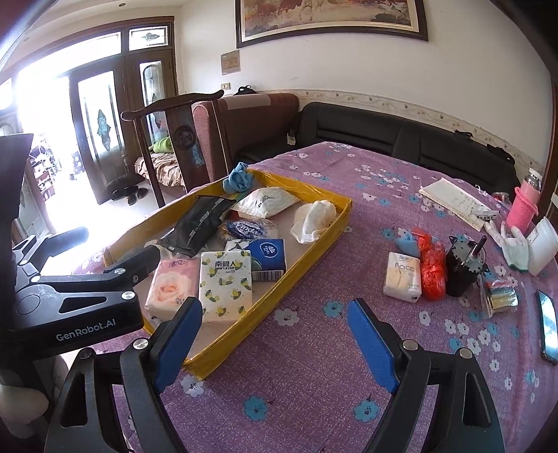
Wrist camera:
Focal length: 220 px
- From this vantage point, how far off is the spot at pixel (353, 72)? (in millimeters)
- 1374 millimeters
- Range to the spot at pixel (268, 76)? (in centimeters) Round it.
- 184 centimeters
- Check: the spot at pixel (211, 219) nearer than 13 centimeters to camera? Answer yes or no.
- No
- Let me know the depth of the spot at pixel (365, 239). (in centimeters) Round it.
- 31 centimeters
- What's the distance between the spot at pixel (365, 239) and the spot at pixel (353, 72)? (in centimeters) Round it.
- 176 centimeters
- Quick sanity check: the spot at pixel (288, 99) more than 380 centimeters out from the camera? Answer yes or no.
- No
